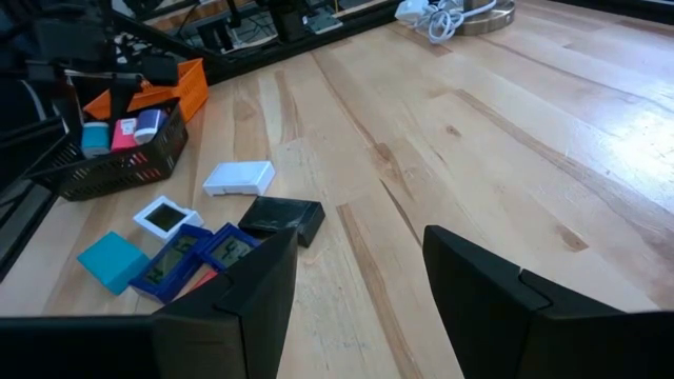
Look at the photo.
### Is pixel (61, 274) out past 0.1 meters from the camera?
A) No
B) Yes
B

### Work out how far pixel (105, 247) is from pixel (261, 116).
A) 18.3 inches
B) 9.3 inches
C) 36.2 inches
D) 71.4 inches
B

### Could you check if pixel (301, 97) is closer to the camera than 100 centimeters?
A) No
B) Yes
B

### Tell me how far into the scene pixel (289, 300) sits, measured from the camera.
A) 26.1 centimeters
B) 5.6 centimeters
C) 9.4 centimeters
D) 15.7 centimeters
C

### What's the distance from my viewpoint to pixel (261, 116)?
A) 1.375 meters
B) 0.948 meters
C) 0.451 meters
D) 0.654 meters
C

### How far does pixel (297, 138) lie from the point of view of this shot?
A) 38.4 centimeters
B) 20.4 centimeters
A

